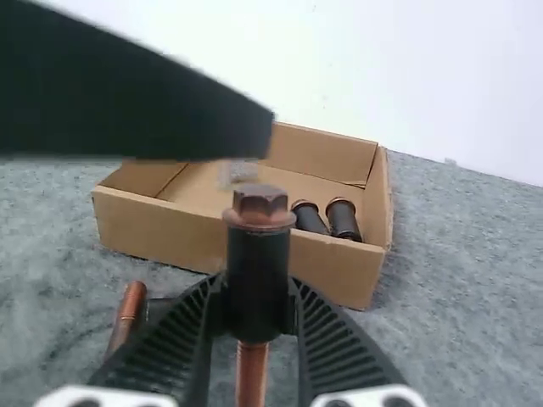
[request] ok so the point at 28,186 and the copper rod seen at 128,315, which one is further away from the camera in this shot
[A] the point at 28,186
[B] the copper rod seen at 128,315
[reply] [A] the point at 28,186
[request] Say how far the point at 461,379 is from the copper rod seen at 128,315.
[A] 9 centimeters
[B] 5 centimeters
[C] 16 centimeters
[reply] [C] 16 centimeters
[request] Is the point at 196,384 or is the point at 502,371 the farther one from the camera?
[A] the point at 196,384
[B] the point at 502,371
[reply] [B] the point at 502,371
